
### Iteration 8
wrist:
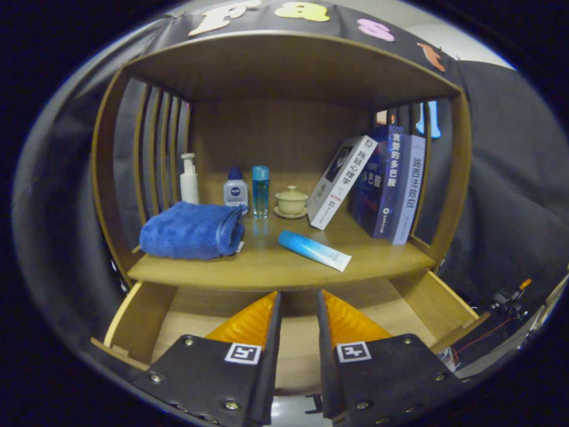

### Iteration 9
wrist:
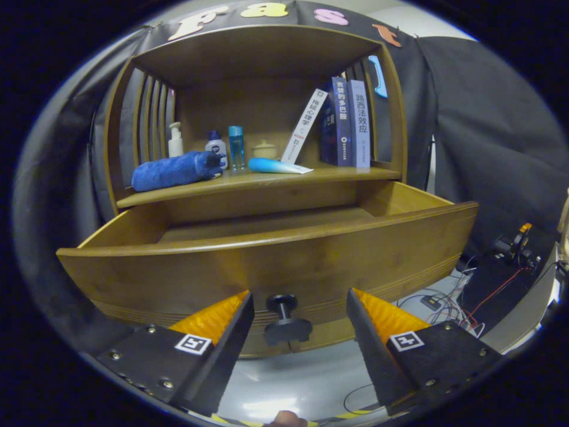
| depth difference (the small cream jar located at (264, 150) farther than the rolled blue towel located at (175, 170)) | 192 millimeters |
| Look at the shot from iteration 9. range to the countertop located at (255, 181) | 283 millimeters |
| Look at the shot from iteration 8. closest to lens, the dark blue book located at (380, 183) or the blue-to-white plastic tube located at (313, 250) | The blue-to-white plastic tube |
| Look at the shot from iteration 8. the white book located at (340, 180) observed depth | 382 millimeters |
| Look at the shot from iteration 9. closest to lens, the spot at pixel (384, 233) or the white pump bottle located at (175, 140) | The spot at pixel (384, 233) |
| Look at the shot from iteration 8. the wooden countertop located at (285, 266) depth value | 281 millimeters |
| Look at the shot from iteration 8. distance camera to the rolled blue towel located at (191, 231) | 274 millimeters |
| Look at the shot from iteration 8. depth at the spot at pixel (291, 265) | 283 millimeters |
